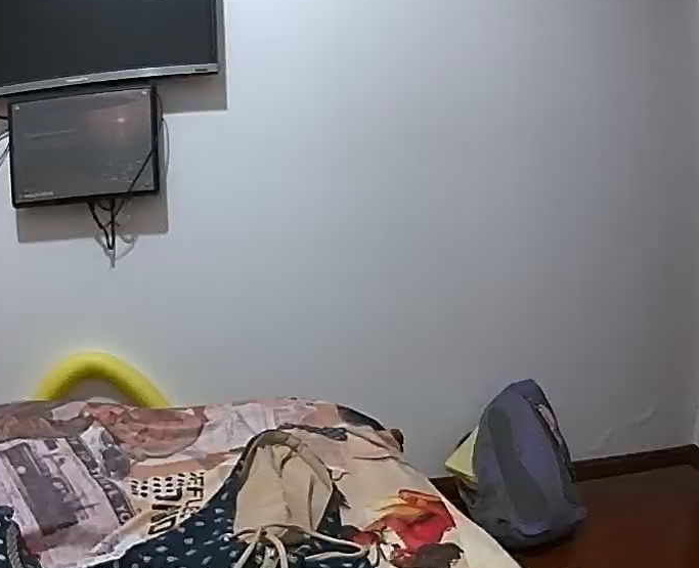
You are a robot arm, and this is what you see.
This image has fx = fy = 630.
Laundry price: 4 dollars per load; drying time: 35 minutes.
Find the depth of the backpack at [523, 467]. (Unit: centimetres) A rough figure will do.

165

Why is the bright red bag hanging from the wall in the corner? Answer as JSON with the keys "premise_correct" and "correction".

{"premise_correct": false, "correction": "The bag is greyish-blue, and it stands on the floor near the wall rather than hanging."}

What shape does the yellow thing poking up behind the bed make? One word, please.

Arch

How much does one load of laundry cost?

4 dollars per load

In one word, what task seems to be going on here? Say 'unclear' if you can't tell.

Unclear

